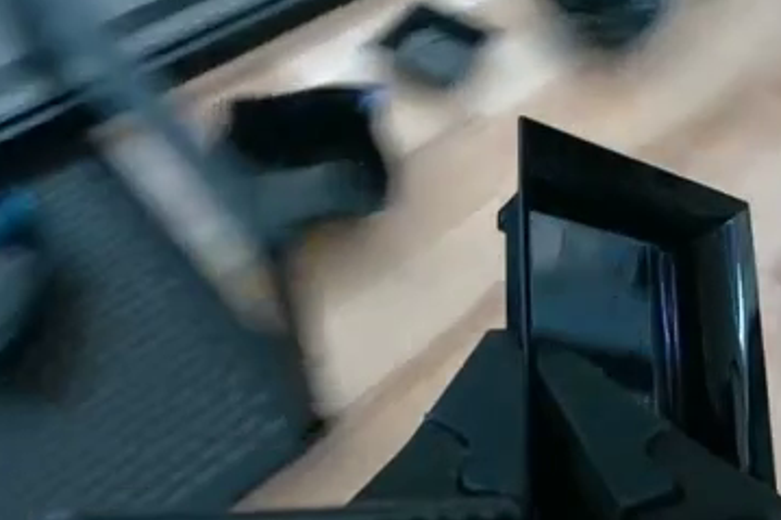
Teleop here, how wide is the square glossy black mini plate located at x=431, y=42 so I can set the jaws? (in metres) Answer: Roughly 0.059 metres
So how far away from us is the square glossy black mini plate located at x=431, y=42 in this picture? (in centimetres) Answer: Roughly 45.7 centimetres
